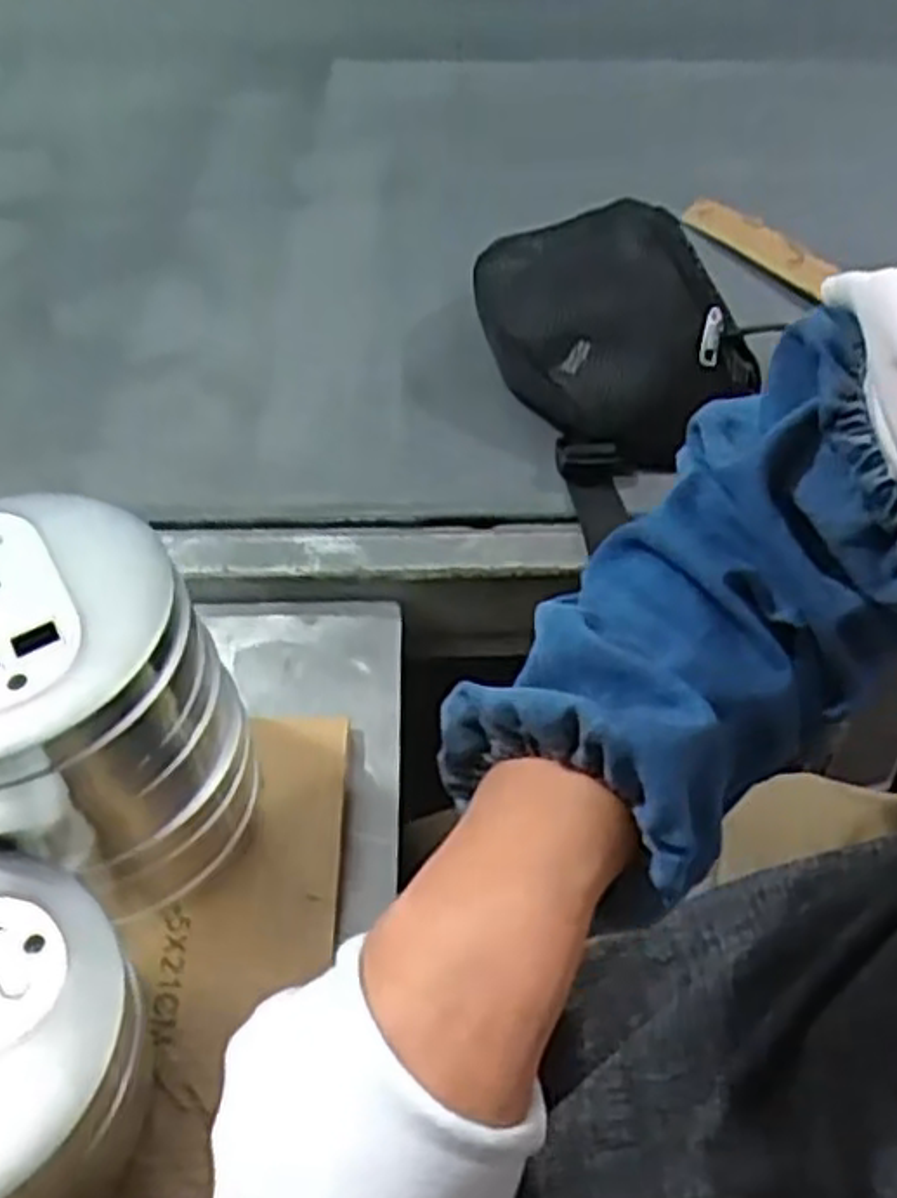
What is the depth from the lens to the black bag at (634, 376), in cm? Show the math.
Edge pixels: (491, 243), (628, 519)
Actual span across the view ≈ 18.7 cm
Span in pixels = sqrt((628 - 491)^2 + (519 - 243)^2) = 308 px
Focal length ≈ 1060 px
Distance from the camera = focal length * actual span / span in pixels = 1060 * 18.7 / 308 = 64.4 cm
